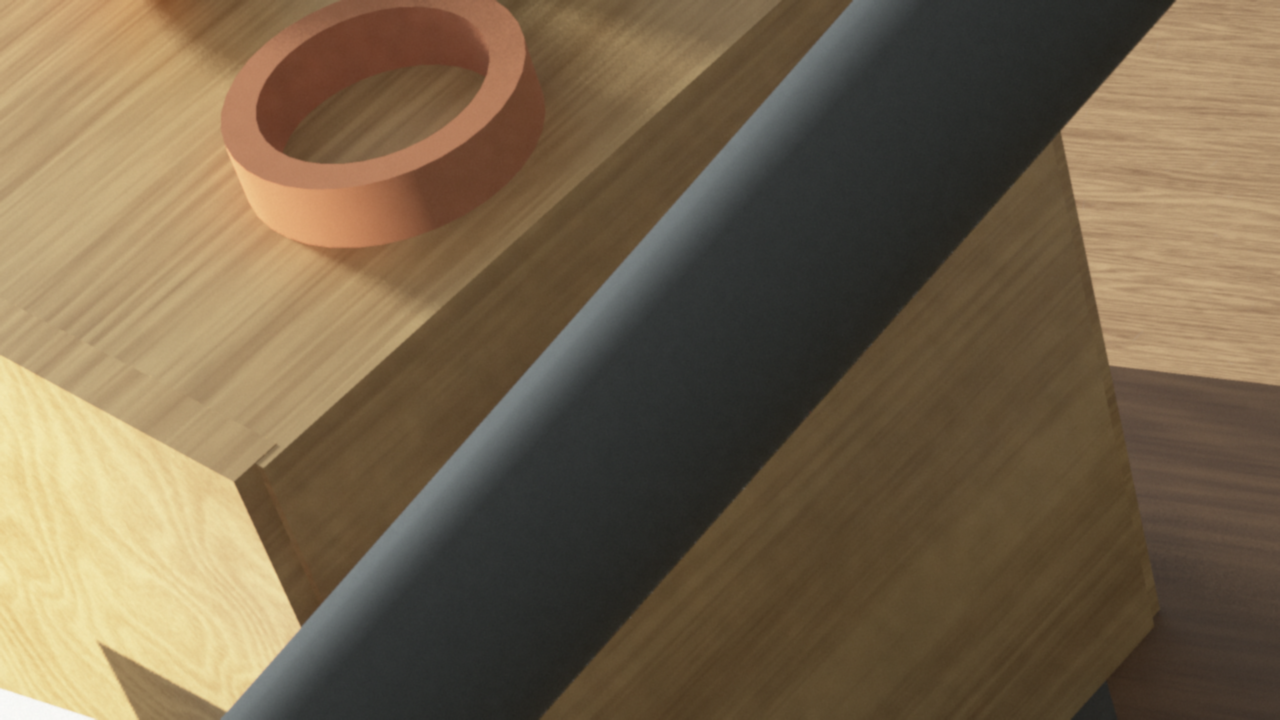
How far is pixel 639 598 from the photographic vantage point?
667 millimetres

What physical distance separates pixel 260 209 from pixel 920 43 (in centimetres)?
43.4

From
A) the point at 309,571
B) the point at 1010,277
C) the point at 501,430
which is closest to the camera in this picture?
the point at 501,430

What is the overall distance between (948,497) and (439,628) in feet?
1.985

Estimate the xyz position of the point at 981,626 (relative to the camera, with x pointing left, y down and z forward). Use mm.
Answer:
(-130, 101, 1286)

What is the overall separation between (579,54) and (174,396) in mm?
177

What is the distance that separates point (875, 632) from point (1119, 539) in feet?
0.498

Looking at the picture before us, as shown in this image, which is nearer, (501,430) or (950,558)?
(501,430)

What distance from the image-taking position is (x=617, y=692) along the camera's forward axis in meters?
1.131

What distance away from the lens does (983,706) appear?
1306 millimetres

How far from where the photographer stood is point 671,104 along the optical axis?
41.31 inches

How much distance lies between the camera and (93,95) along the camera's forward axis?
1.126 meters

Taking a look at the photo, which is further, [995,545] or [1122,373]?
[1122,373]

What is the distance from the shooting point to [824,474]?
3.859 ft

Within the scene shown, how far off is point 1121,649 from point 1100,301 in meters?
1.377

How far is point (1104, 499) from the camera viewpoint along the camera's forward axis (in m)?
1.321

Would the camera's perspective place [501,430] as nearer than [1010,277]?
Yes

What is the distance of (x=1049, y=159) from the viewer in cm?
121.3

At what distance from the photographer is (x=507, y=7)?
1105 mm

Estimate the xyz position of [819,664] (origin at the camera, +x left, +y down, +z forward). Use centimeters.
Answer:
(-6.5, 10.9, 121.4)

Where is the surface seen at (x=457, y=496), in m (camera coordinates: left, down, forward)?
(0.036, 0.027, 0.661)

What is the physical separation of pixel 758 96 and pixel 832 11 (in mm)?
40

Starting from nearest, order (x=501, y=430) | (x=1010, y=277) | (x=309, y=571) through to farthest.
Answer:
(x=501, y=430) → (x=309, y=571) → (x=1010, y=277)
